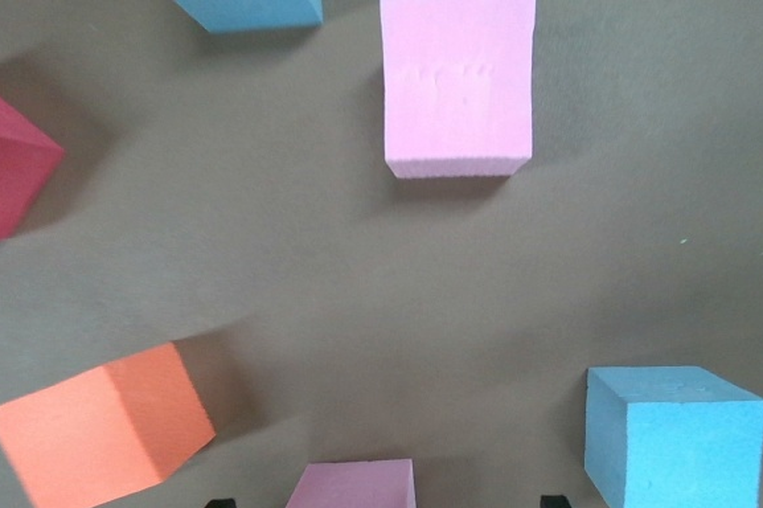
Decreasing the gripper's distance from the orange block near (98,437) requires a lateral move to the left.
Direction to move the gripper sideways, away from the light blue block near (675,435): left.
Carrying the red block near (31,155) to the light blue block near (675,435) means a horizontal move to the right in the frame.
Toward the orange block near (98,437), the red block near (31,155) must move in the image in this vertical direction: down.
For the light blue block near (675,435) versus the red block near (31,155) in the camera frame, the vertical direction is down.
